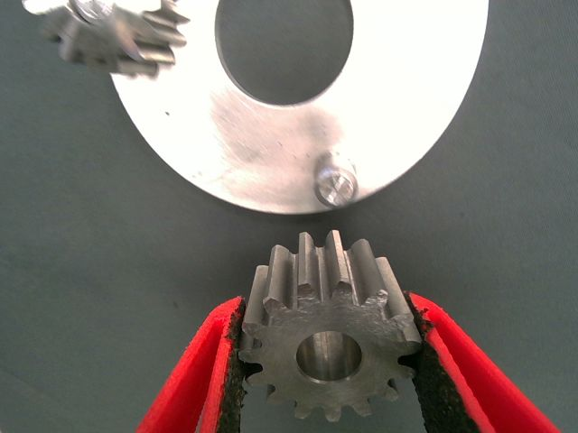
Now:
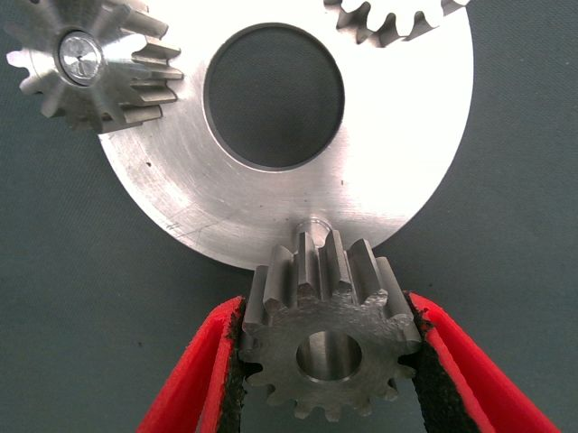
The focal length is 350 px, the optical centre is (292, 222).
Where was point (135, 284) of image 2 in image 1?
[165, 241]
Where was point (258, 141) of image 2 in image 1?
[272, 78]
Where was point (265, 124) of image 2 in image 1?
[277, 59]
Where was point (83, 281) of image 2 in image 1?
[116, 244]
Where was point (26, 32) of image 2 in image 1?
out of view
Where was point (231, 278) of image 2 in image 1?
[258, 225]
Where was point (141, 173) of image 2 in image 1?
[161, 123]
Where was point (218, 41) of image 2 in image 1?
out of view
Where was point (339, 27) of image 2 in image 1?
out of view
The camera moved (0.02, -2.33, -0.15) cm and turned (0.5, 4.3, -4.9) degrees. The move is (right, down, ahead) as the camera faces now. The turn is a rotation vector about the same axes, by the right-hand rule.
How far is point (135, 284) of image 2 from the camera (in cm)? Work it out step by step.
Same point in image 1: (165, 241)
Lens distortion: small
With the camera's turn undone = (165, 241) rotated by (-0.5, -4.3, 4.9) degrees = (133, 232)
Shift in y = 232 − 284 = -52 px
Pixels from centre = 232 − 222 = 10 px
Depth = (focal length × move down − pixels from centre × move ahead) / shift = (350 × (-2.33) − 10 × (-0.15)) / (-52) = (-815.5 − (-1.5)) / (-52) = -814 / (-52) = 15.7 cm
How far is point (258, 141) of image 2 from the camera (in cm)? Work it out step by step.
Same point in image 1: (272, 78)
Lens distortion: small
With the camera's turn undone = (272, 78) rotated by (-0.5, -4.3, 4.9) degrees = (258, 78)
Shift in y = 78 − 141 = -63 px
Pixels from centre = 78 − 222 = -144 px
Depth = (focal length × move down − pixels from centre × move ahead) / shift = (350 × (-2.33) − (-144) × (-0.15)) / (-63) = (-815.5 − 21.6) / (-63) = -837.1 / (-63) = 13.3 cm
